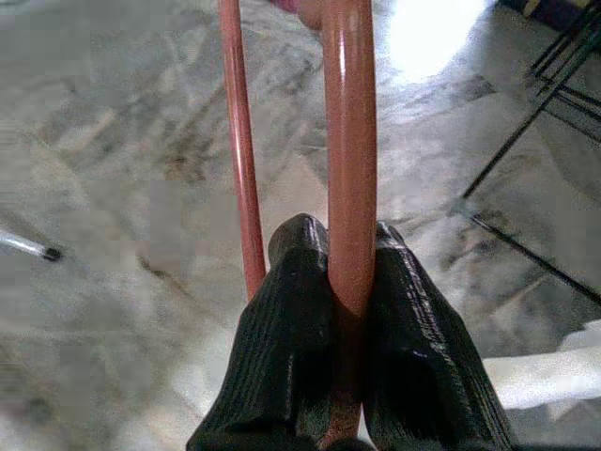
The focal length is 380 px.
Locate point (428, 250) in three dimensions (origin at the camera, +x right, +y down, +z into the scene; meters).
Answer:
(0.327, 0.074, 0.966)

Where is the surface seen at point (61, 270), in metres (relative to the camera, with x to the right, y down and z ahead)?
(-0.500, 0.103, 0.802)

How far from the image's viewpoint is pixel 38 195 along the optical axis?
86.8 cm

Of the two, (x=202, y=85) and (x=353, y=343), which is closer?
(x=353, y=343)

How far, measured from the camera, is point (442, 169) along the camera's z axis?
1121mm

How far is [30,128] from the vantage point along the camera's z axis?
943 millimetres

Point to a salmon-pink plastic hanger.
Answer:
[350, 169]

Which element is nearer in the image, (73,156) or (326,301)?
(326,301)

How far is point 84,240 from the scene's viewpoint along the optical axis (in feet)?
2.75

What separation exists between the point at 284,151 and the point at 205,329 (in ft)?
1.68

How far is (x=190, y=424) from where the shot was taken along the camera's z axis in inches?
27.41

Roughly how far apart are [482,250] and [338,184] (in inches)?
41.25

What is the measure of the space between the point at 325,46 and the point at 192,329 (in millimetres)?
791

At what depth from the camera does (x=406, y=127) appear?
46.81 inches

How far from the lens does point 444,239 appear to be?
3.259 ft

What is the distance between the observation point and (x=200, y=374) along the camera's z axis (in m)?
0.74

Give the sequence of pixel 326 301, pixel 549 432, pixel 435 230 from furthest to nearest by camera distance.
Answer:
pixel 435 230
pixel 549 432
pixel 326 301

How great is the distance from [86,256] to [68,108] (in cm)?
43.0
